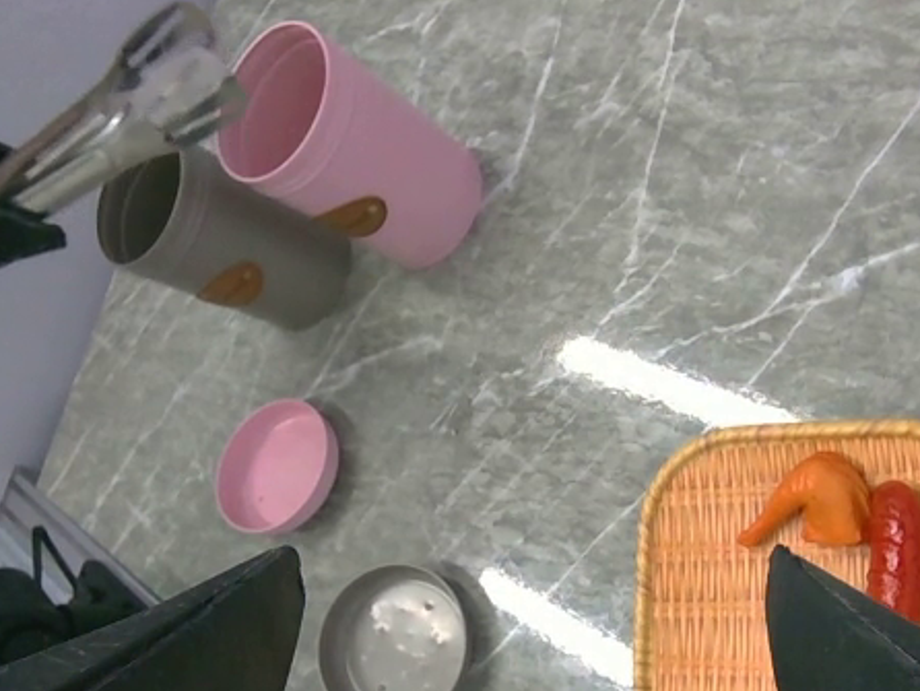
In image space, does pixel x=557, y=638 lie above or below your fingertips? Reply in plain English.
Pixel x=557, y=638 appears below the fingertips in the photo.
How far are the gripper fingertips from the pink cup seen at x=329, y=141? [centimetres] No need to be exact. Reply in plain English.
The gap is 43 cm.
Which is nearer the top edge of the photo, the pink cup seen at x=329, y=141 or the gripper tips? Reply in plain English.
The pink cup seen at x=329, y=141 is closer to the top edge than the gripper tips.
